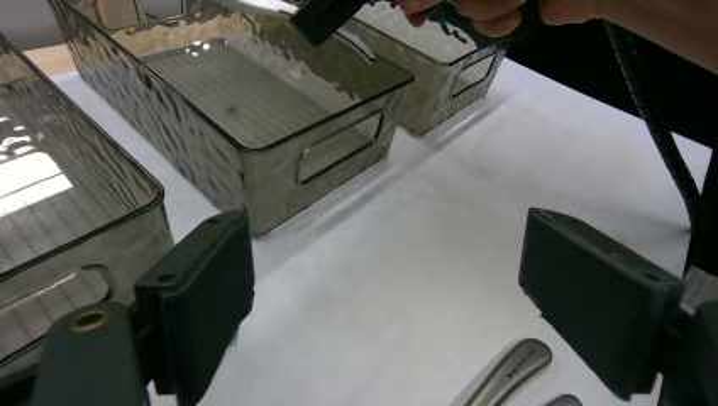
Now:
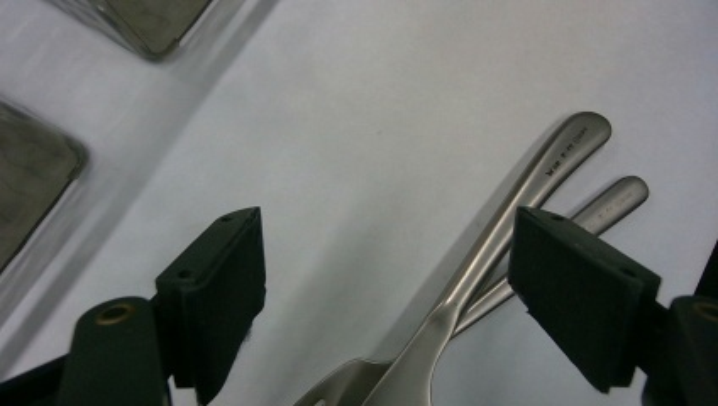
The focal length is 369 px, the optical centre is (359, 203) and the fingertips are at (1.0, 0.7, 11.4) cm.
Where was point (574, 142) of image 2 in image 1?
[527, 358]
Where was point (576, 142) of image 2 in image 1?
[528, 358]
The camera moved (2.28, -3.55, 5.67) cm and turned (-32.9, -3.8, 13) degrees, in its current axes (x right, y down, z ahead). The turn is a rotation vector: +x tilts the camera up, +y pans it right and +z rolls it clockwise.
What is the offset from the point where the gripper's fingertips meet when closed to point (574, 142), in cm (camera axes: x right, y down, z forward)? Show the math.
Match in image 1: (527, 358)
Lens distortion: small
Without the rotation = (527, 358) rotated by (32.9, 3.8, -13) degrees = (557, 96)
Shift in y = 96 - 142 = -46 px
Pixels from centre = 96 - 203 = -107 px
Depth = (focal length * move down - pixels from centre * move ahead) / shift = (369 * (-3.55) - (-107) * 5.67) / (-46) = (-1309.95 - (-606.69)) / (-46) = -703.26 / (-46) = 15.3 cm
Right of the camera = (x - centre x) * depth / focal length = (574 - 359) * 15.3 / 369 = 8.9 cm
Down from the camera = (y - centre y) * depth / focal length = (142 - 203) * 15.3 / 369 = -2.5 cm
Offset = (right, down, depth) - fingertips = (8.9, -2.5, 15.3) - (1.0, 0.7, 11.4) = (7.9, -3.2, 3.9) cm
Between the fingers? no
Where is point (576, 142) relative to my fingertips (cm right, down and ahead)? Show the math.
Match in image 1: (528, 358)
Lens distortion: small
Without the rotation = (528, 358) rotated by (32.9, 3.8, -13) degrees = (558, 96)
Shift in y = 96 - 142 = -46 px
Pixels from centre = 96 - 203 = -107 px
Depth = (focal length * move down - pixels from centre * move ahead) / shift = (369 * (-3.55) - (-107) * 5.67) / (-46) = (-1309.95 - (-606.69)) / (-46) = -703.26 / (-46) = 15.3 cm
Right of the camera = (x - centre x) * depth / focal length = (576 - 359) * 15.3 / 369 = 9.0 cm
Down from the camera = (y - centre y) * depth / focal length = (142 - 203) * 15.3 / 369 = -2.5 cm
Offset = (right, down, depth) - fingertips = (9.0, -2.5, 15.3) - (1.0, 0.7, 11.4) = (8.0, -3.2, 3.9) cm
Between the fingers? no
